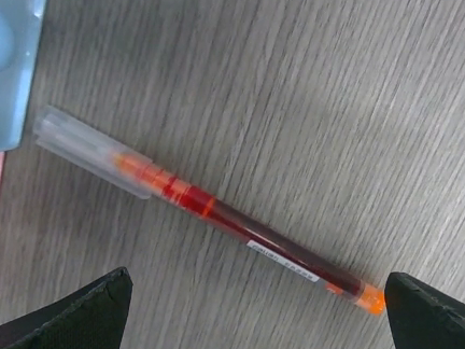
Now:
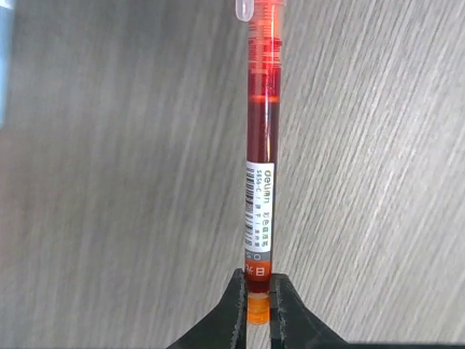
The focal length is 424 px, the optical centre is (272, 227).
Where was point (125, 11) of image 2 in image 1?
[172, 27]
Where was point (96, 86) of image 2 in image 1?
[132, 106]
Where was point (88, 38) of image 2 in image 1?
[129, 54]
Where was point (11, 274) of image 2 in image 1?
[19, 304]
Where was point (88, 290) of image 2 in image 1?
hidden
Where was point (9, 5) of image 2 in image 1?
[44, 14]
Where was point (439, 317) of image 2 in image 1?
out of view
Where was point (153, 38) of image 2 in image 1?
[200, 58]
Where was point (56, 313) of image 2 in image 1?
hidden
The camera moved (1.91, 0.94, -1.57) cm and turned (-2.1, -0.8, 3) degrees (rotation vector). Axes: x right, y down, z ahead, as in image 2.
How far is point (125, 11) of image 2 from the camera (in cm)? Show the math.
In image 1: (172, 27)
Lens distortion: small
Corrected for the turn = (172, 27) rotated by (2.1, 0.8, -3) degrees = (166, 14)
Disparity in x = 166 - 125 = 41 px
Pixels from centre = 166 - 272 = -106 px
Depth = (focal length × move right - pixels from centre × move ahead) / disparity = (424 × 1.91 - (-106) × (-1.57)) / 41 = (809.84 - 166.42) / 41 = 643.42 / 41 = 15.7 cm
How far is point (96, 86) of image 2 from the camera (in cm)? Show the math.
In image 1: (132, 106)
Lens distortion: small
Corrected for the turn = (132, 106) rotated by (2.1, 0.8, -3) degrees = (130, 97)
Disparity in x = 130 - 96 = 34 px
Pixels from centre = 130 - 272 = -142 px
Depth = (focal length × move right - pixels from centre × move ahead) / disparity = (424 × 1.91 - (-142) × (-1.57)) / 34 = (809.84 - 222.94) / 34 = 586.9 / 34 = 17.3 cm
